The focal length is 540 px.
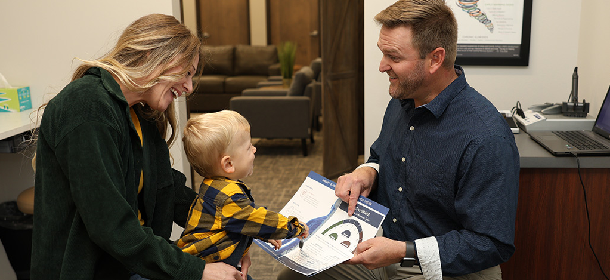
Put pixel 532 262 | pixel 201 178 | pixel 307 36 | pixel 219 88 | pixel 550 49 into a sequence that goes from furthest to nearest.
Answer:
1. pixel 307 36
2. pixel 219 88
3. pixel 201 178
4. pixel 550 49
5. pixel 532 262

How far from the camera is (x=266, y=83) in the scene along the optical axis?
743 cm

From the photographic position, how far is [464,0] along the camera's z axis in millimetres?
2808

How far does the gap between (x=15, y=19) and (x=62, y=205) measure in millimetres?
2146

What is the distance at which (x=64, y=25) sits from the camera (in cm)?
297

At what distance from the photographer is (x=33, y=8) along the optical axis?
298 cm

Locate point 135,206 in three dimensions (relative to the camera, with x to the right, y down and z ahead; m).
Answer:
(-0.47, 0.19, 1.48)

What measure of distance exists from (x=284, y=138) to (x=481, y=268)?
187 inches

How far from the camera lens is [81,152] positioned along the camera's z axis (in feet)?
4.08

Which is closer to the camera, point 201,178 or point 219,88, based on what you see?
point 201,178

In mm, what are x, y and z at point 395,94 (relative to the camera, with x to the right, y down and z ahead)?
(294, -147, 1748)

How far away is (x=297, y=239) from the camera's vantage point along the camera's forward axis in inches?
67.1

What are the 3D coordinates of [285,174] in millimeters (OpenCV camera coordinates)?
(-185, 323, 5002)

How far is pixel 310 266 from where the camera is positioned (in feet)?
5.14

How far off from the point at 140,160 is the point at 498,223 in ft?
3.36

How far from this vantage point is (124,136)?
1.39m

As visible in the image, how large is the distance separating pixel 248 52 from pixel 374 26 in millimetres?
6145

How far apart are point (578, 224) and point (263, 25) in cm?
823

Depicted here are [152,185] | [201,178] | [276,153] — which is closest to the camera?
[152,185]

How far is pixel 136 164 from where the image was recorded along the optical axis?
59.1 inches

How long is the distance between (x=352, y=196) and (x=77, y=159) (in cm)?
87

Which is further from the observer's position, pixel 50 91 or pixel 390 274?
pixel 50 91

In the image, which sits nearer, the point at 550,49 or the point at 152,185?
the point at 152,185
